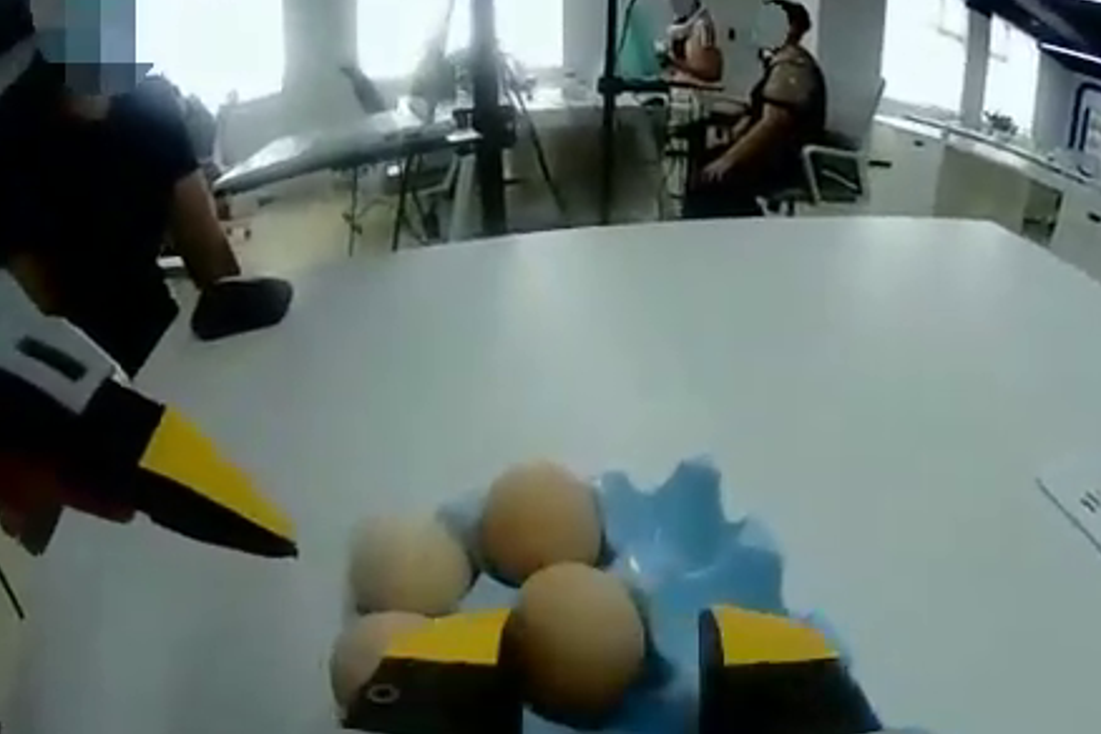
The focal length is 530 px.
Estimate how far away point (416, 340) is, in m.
0.35
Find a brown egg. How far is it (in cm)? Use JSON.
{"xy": [539, 521], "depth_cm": 16.3}
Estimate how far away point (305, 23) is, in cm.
298.9
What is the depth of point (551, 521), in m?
0.16
